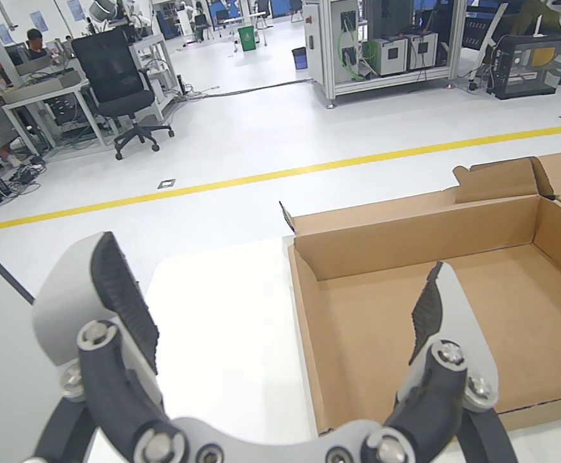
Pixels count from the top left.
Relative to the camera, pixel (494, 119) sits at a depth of 7.6 feet.
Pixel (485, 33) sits 8.8 feet from the camera.
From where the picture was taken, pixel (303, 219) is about 2.1 feet away.
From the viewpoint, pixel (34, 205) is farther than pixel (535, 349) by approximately 7.0 feet.
